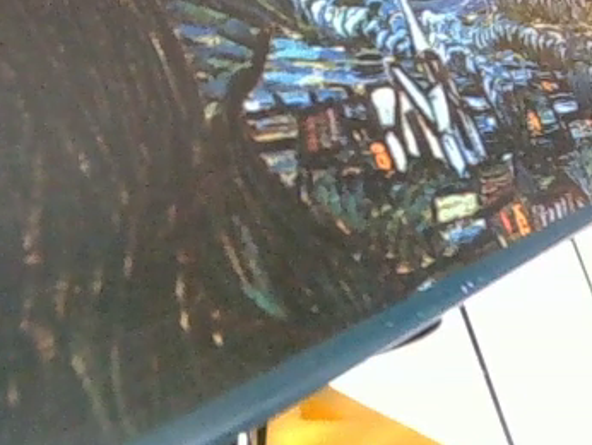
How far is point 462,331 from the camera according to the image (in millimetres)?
210

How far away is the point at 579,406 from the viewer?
0.251 metres

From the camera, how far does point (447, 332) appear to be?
203 millimetres

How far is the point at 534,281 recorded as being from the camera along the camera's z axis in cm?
25.4
